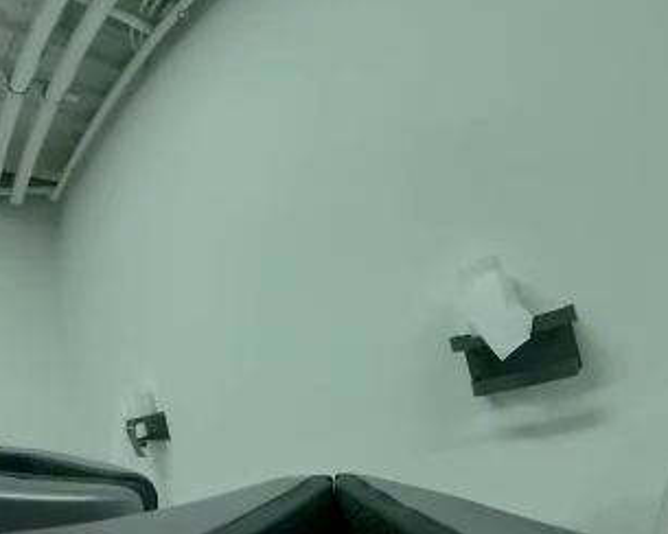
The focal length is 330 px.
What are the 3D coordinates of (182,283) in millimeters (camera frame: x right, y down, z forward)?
(-456, 42, 949)

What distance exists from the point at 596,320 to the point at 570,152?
26.4 cm

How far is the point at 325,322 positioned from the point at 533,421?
419mm

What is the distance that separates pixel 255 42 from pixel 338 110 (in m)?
0.455

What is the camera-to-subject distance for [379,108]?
649 millimetres

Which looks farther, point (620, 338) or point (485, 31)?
point (485, 31)

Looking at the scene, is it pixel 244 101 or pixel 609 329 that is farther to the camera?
pixel 244 101

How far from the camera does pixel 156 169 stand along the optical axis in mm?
1123

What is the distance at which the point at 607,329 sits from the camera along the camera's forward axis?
39.8cm

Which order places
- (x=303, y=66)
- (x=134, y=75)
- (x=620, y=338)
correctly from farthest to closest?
1. (x=134, y=75)
2. (x=303, y=66)
3. (x=620, y=338)

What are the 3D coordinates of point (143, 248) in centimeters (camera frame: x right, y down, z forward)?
(-69.0, -8.3, 111.6)

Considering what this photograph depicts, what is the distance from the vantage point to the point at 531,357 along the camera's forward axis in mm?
435

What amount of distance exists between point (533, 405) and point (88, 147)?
234.8 centimetres

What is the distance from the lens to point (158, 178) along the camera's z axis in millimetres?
1104

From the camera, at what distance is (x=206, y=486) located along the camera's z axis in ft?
2.697

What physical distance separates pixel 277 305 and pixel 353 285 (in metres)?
0.199

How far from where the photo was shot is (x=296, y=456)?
2.162 feet

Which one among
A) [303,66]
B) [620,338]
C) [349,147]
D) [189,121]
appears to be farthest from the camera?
[189,121]

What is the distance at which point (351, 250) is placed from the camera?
0.647 metres

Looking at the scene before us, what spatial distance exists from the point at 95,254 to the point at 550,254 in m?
1.765

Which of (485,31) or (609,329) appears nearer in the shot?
(609,329)

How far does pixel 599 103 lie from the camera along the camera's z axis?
434 mm

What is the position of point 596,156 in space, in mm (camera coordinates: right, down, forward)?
(402, -184, 432)
